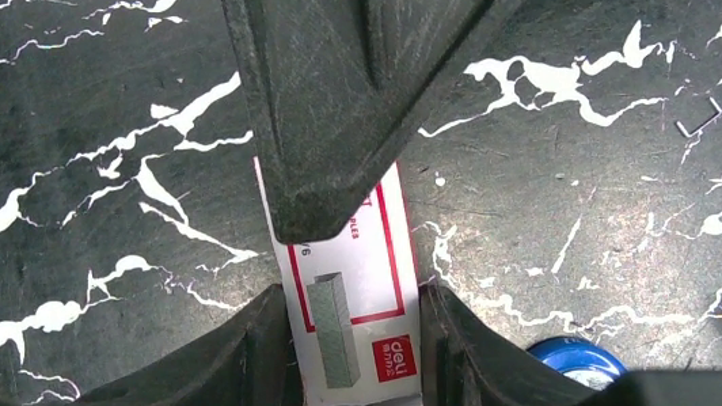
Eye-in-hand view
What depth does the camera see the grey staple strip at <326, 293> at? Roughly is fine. Somewhere near 5 in.
